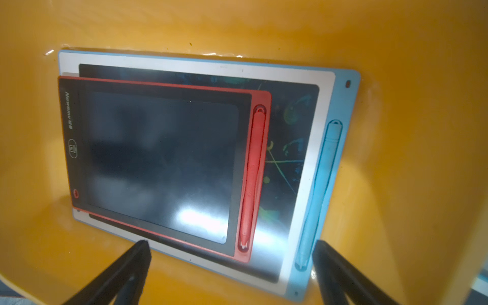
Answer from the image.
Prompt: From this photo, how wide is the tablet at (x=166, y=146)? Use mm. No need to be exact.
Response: 132mm

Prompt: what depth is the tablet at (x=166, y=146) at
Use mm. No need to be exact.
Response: 145mm

